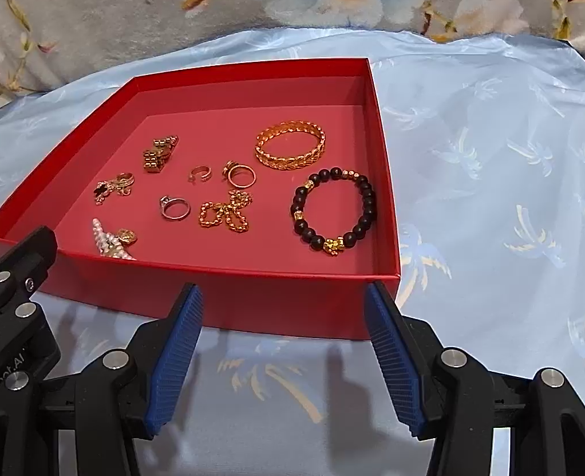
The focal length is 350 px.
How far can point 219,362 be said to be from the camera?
6.24 inches

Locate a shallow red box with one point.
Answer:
(280, 298)

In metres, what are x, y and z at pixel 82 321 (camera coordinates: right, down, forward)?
(-0.120, 0.051, 0.175)

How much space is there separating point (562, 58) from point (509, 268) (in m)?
0.395

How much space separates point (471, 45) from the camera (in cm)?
38.4

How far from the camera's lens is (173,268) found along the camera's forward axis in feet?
0.447

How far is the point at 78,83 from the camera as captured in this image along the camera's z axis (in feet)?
1.368

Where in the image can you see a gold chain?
(228,213)

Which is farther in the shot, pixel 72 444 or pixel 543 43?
pixel 543 43

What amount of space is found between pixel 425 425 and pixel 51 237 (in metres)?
0.156

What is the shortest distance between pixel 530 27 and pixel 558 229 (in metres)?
0.371

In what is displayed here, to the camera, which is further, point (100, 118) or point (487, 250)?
point (100, 118)

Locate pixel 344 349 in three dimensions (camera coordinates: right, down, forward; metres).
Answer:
(0.024, 0.052, 0.159)

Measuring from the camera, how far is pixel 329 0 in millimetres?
374

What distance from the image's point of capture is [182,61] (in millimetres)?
400

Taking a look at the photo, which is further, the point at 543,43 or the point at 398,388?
the point at 543,43

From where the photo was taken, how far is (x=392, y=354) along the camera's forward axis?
0.090m

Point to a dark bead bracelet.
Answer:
[335,212]

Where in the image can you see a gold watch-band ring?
(159, 154)

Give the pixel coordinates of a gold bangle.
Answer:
(290,146)

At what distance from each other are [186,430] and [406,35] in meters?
0.475

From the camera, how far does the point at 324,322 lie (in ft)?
0.491

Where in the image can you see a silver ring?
(174,208)
